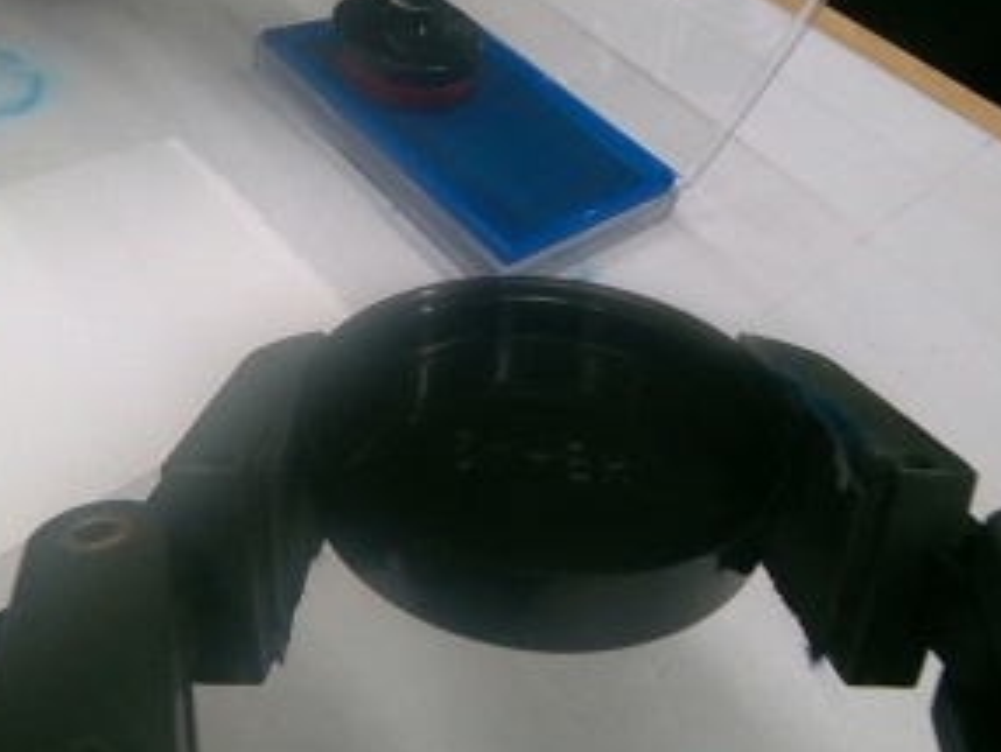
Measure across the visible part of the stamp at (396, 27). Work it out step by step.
Physical size: about 5.0 cm
Endpoints: (334, 27), (477, 27)
Apparent size = 477 - 334 = 143 px
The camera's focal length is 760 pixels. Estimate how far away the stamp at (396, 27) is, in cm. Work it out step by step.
Depth = focal length * physical size / apparent size = 760 * 5.0 / 143 = 26.6 cm
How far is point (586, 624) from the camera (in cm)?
7.7
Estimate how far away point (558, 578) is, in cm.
7.3
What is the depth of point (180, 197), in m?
0.228
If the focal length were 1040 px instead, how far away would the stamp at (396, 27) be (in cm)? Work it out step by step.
Depth = focal length * physical size / apparent size = 1040 * 5.0 / 143 = 36.4 cm
